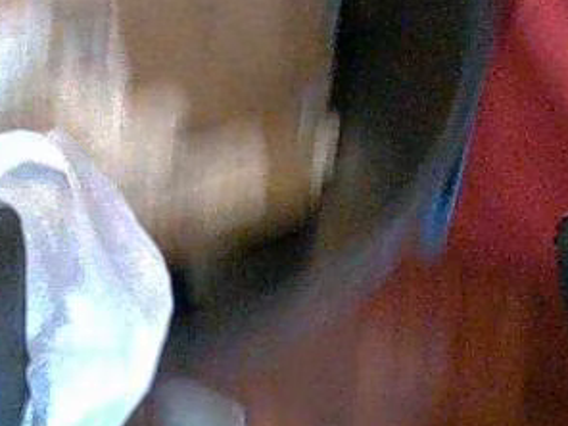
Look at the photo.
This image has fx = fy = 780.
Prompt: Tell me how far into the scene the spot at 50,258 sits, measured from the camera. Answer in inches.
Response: It's roughly 3.9in from the lens.

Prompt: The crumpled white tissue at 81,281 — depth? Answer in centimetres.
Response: Roughly 10.4cm.

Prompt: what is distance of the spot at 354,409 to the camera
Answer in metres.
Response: About 0.568m from the camera.

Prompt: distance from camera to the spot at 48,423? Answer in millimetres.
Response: Maybe 100mm.

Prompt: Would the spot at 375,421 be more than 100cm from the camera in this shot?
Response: No.

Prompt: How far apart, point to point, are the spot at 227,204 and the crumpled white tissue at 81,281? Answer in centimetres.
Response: Just about 27.4cm.

